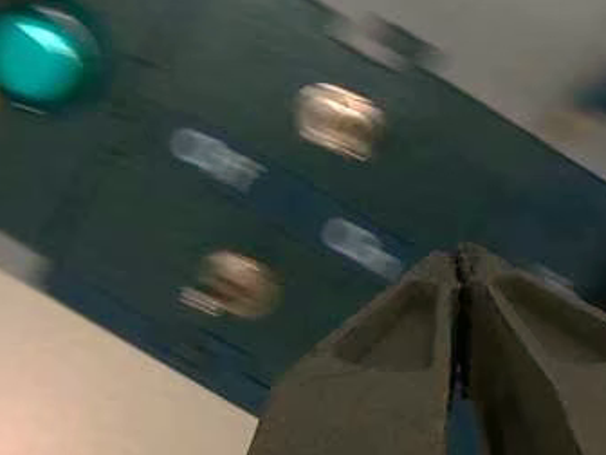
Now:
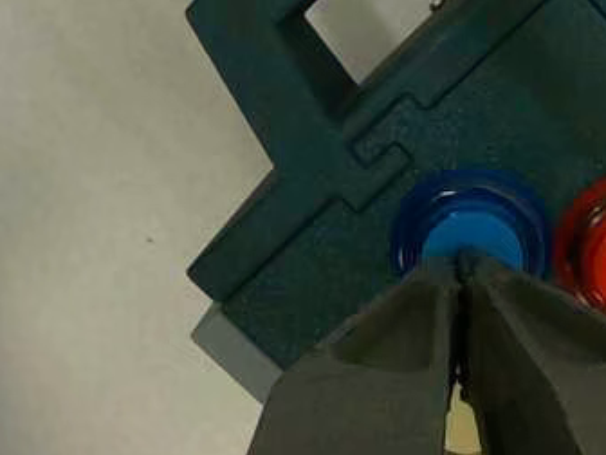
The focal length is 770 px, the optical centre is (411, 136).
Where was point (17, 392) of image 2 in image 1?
out of view
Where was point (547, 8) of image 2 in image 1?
out of view
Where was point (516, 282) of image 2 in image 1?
on the gripper
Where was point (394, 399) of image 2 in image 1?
on the gripper
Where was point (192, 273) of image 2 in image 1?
out of view
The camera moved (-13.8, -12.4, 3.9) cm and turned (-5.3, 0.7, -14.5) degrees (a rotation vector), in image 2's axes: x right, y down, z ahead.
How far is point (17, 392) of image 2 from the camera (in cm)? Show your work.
In image 1: out of view, so can't triangulate
Estimated depth ≈ 27.9 cm
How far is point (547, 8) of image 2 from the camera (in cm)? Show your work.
In image 1: out of view, so can't triangulate
Estimated depth ≈ 14.9 cm
